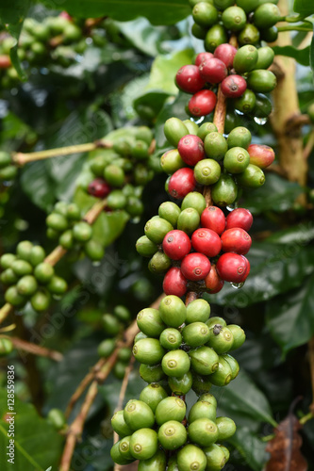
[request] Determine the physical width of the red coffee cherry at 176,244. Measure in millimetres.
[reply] 14 mm.
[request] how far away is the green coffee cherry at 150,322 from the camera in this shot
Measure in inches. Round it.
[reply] 12 in.
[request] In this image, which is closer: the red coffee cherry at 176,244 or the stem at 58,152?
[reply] The red coffee cherry.
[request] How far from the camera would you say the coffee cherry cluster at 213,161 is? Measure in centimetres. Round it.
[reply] 32 cm.
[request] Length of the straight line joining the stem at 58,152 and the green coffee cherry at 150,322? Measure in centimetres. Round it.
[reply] 21 cm.
